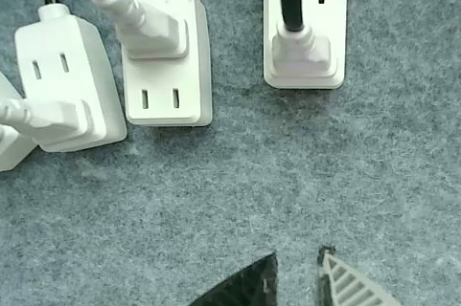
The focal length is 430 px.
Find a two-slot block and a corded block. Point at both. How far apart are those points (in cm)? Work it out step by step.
Two-slot block: at (173, 78), depth ≈ 15.9 cm
Corded block: at (319, 16), depth ≈ 14.9 cm
Gap across the image ≈ 5.6 cm
Depth gap = 15.9 − 14.9 = 1.0 cm
Total distance = √(gap across the image² + depth gap²) = √(5.6² + 1.0²) = 5.7 cm
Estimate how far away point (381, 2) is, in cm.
16.5
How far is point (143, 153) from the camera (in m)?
0.187
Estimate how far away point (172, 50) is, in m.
0.152
